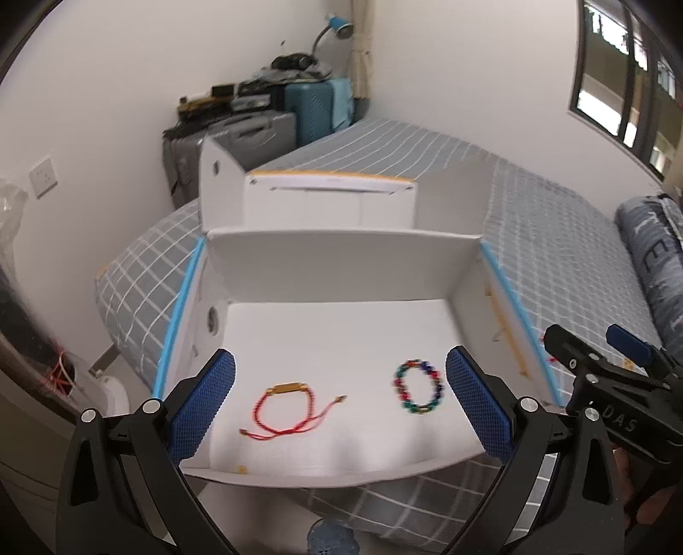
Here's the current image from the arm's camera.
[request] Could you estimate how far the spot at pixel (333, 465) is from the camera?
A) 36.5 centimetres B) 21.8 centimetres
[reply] B
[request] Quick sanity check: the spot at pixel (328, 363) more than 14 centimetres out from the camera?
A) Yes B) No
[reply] A
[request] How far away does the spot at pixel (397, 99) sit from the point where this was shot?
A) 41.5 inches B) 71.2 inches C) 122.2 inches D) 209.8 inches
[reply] A
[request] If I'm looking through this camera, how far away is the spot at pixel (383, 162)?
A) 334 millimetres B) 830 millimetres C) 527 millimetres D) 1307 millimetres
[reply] B
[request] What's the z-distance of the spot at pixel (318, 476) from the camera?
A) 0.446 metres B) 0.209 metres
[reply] B
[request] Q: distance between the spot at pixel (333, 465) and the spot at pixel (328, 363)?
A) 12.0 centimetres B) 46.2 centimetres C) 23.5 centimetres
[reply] A
